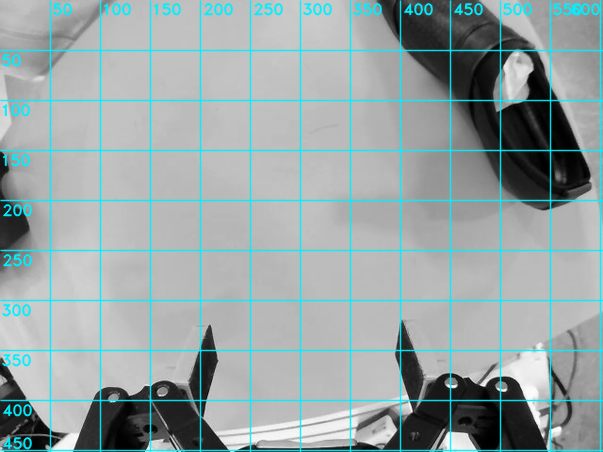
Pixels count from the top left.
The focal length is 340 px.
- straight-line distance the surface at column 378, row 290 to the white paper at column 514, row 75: 23 cm.
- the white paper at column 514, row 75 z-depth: 19 cm.
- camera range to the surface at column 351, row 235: 33 cm.
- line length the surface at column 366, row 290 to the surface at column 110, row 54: 41 cm.
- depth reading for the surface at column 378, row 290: 33 cm.
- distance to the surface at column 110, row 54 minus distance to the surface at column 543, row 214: 7 cm.
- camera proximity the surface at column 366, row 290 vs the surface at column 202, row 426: The surface at column 202, row 426.
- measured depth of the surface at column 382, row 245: 32 cm.
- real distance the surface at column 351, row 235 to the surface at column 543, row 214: 20 cm.
